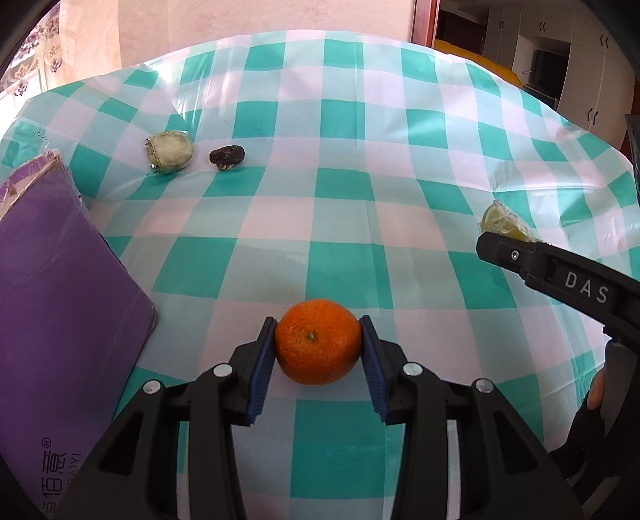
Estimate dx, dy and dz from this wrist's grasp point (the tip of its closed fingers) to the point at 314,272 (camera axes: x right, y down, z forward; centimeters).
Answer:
(-0.3, -2.9, 3.6)

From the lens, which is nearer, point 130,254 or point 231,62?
point 130,254

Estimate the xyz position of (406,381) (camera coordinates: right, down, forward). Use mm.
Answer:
(28, 38, 69)

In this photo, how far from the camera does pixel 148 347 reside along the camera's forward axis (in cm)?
12.2

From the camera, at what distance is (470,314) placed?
0.148 m

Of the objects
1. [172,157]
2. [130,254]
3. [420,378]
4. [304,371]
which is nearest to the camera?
[420,378]

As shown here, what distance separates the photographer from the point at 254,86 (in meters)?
0.264

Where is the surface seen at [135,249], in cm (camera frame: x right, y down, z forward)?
(-16.3, -1.3, 17.5)

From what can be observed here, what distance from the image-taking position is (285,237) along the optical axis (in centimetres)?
18.8

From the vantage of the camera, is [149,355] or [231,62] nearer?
[149,355]

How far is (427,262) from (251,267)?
0.131m

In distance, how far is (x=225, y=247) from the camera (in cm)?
17.9

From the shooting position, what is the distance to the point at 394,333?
0.458ft

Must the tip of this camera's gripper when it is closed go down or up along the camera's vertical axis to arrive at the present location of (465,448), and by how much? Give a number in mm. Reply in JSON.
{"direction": "down", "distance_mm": 21}

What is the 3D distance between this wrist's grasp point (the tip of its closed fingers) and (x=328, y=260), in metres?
0.057

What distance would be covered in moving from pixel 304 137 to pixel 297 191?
9.8 centimetres

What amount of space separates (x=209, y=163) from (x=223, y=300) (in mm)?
200

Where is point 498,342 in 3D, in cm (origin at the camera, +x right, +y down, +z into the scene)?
(12.4, 5.5, 13.2)

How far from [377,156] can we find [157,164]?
261 mm

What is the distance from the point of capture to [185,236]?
186 millimetres

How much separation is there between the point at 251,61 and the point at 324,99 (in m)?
0.133

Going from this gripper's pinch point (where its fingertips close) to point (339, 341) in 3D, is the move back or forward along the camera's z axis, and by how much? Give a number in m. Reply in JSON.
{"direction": "back", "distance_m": 0.035}

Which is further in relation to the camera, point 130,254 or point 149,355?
point 130,254

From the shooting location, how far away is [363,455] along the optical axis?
9.4cm

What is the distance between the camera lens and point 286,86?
0.866 ft

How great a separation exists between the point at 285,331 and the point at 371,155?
24.5 cm

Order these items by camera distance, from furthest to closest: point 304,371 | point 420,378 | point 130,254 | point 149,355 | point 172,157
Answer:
point 172,157 → point 130,254 → point 149,355 → point 304,371 → point 420,378
